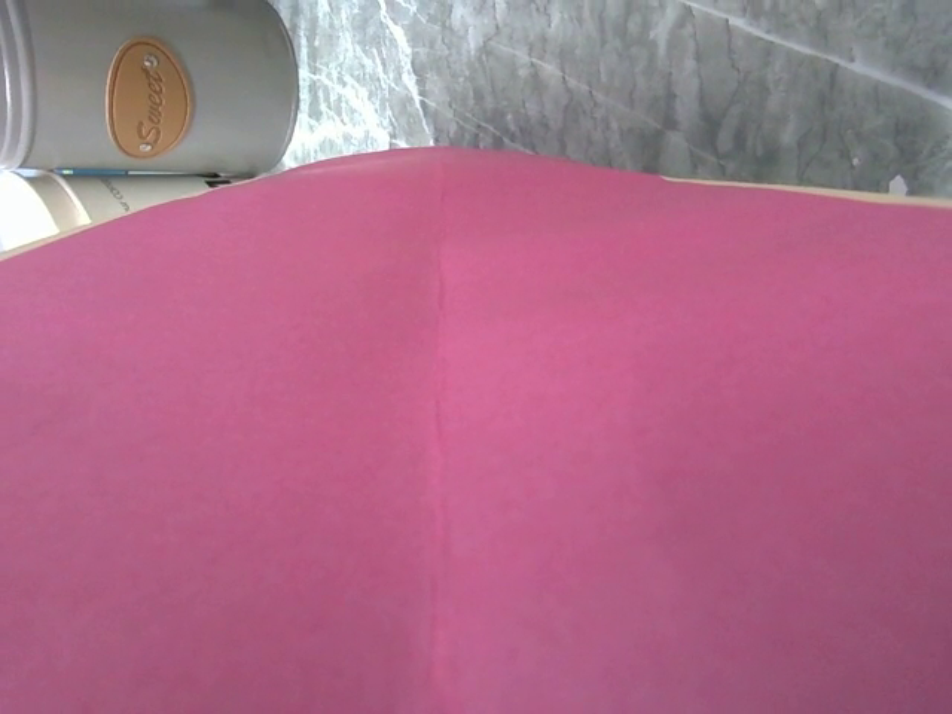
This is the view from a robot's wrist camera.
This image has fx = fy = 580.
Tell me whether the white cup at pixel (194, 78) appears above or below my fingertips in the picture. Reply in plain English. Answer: In the picture, the white cup at pixel (194, 78) is above the fingertips.
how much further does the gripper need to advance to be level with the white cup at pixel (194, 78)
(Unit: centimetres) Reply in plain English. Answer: Approx. 21.5 cm.
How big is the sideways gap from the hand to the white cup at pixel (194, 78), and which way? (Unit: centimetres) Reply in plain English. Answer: Maybe 14.0 cm to the left.
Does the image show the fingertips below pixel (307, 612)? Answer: No.
